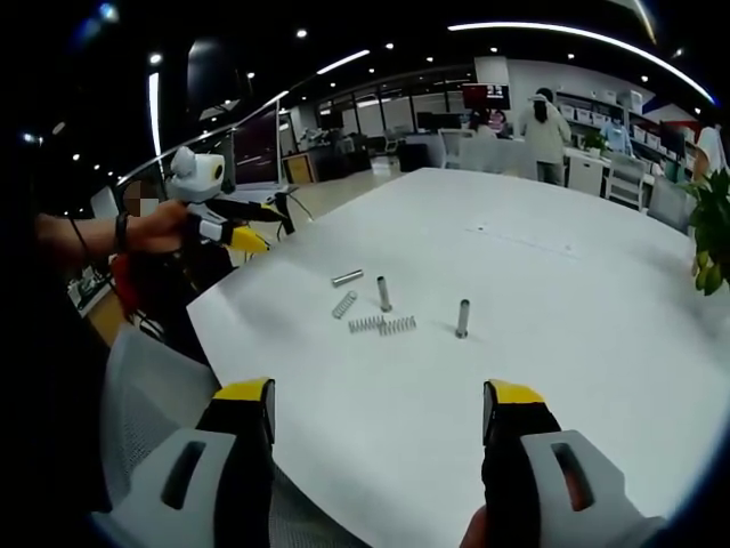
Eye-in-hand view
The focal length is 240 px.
* **range pixel (309, 401) to pixel (429, 194) (inches):** 28.5
* **dist pixel (307, 201) to pixel (245, 338) (inches):** 148.8
* **measured depth of pixel (245, 338) (inches):** 14.0
* **range pixel (227, 117) to pixel (276, 456) (inches):** 265.1
* **front-most of pixel (276, 456), pixel (386, 117):** pixel (276, 456)
* **depth to pixel (309, 401) (inches):** 10.1
* **more distant of pixel (227, 117) / pixel (429, 194):** pixel (227, 117)
